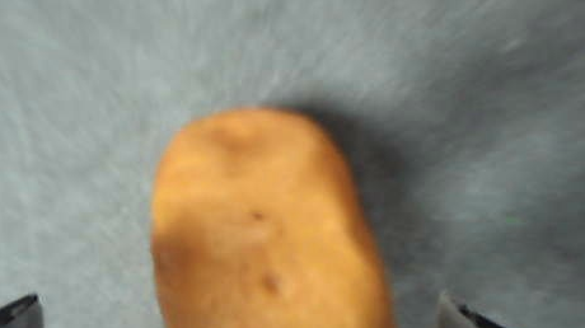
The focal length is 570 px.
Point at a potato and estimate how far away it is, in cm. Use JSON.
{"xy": [274, 298], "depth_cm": 13.5}
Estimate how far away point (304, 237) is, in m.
0.14
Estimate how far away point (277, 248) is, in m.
0.14
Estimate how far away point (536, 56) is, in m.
0.17
